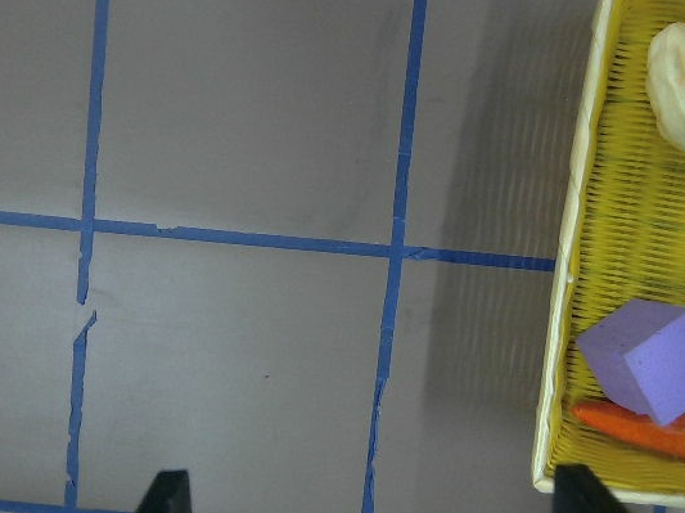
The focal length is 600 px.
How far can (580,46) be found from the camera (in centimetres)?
46.4

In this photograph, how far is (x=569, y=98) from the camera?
18.38 inches

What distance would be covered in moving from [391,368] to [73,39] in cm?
35.6

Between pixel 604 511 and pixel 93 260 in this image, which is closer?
pixel 604 511

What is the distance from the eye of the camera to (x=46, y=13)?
454 millimetres

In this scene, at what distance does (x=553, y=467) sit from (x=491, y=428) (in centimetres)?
7.3

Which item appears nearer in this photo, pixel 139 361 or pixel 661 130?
pixel 661 130

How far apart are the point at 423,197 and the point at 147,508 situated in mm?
376

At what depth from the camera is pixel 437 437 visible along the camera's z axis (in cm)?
48.4

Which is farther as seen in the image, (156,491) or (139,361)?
(139,361)

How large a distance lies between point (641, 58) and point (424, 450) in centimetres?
34.6

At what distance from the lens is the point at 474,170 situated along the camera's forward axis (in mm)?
469

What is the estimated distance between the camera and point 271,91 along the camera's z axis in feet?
1.515

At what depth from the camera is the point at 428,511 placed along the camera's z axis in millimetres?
488

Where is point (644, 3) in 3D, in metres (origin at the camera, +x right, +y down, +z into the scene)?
(0.224, -0.188, 0.450)

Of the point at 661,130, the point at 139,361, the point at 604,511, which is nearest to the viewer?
the point at 604,511

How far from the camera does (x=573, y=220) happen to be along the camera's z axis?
0.400 m

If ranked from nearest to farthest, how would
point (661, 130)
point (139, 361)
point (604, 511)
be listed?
point (604, 511) < point (661, 130) < point (139, 361)

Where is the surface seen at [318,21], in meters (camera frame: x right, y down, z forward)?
(-0.019, -0.180, 0.459)

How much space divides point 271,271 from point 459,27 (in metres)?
0.237

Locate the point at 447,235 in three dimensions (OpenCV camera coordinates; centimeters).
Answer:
(8.3, -1.6, 47.3)

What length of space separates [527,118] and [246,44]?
0.224 metres

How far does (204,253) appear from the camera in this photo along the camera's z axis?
1.544 ft
